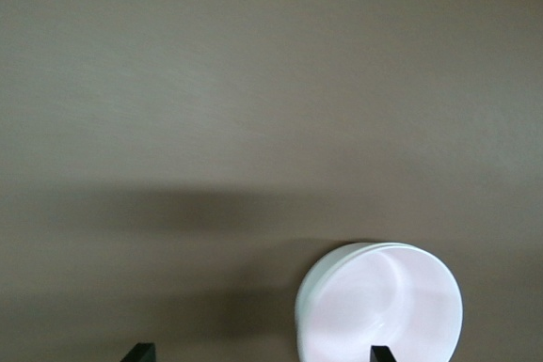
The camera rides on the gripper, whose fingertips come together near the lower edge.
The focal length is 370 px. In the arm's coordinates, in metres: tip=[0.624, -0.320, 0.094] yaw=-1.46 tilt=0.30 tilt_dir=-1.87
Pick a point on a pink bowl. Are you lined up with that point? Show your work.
Pink bowl: pixel (378, 323)
Where the gripper would land: (233, 274)
Gap right in the image ≈ 0.116 m
Gap up in the image ≈ -0.056 m
Image right, in the arm's axes = (cos(yaw), sin(yaw)) = (cos(-1.46), sin(-1.46)) = (0.111, -0.994)
Image up, in the arm's axes = (-sin(yaw), cos(yaw)) = (0.994, 0.111)
Move = gap right * image right + gap up * image up = 0.116 * (0.111, -0.994) + (-0.056) * (0.994, 0.111) = (-0.043, -0.122) m
New position = tip + move = (0.624, -0.320) + (-0.043, -0.122) = (0.581, -0.442) m
Length of the move = sqrt((-0.043)^2 + (-0.122)^2) = 0.129 m
Lined up (within 0.02 m)? 0.129 >= 0.02, so no
